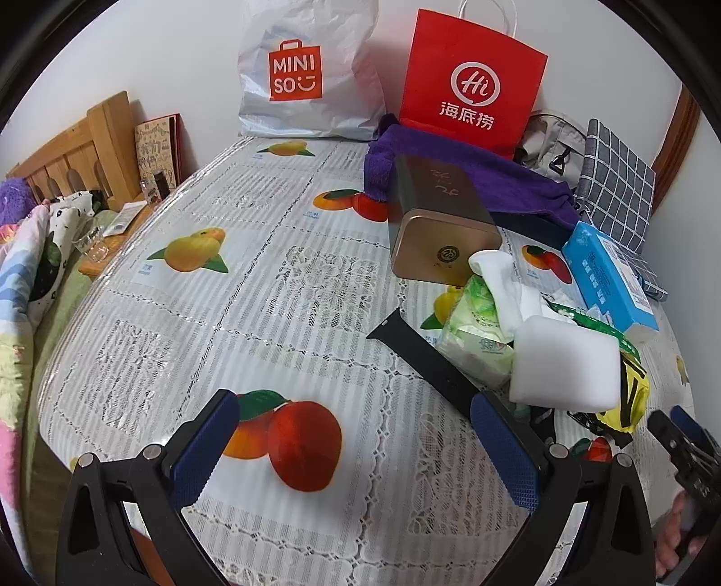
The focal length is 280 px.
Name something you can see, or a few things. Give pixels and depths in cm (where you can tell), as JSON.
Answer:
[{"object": "fruit-print tablecloth", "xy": [279, 289], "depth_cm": 20.4}, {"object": "green tissue pack", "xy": [475, 328], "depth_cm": 17.5}, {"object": "white sponge block", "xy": [565, 365], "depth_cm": 12.7}, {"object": "bed", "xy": [27, 271]}, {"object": "gold tin box", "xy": [440, 225], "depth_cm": 18.3}, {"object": "blue tissue pack", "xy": [606, 275]}]

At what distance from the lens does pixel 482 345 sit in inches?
6.25

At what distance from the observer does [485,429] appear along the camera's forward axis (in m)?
0.093

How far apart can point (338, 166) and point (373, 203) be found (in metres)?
0.103

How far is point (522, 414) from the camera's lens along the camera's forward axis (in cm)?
15.7

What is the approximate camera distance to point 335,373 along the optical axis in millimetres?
171

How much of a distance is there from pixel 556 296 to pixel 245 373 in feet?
0.979

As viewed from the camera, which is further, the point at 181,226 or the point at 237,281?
the point at 181,226

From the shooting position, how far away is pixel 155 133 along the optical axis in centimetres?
46.7

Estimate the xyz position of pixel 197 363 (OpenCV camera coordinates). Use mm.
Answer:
(-105, 34, 160)

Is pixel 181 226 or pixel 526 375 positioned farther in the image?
pixel 181 226

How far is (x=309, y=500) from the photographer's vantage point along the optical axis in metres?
0.124

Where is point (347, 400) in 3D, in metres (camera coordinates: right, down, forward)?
(-0.005, 0.053, 0.161)

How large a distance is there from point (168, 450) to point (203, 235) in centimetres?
22.5

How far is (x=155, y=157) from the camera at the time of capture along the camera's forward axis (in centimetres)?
51.8

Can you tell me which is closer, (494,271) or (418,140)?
(494,271)

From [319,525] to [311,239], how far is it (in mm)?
221

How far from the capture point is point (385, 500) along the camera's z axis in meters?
0.128
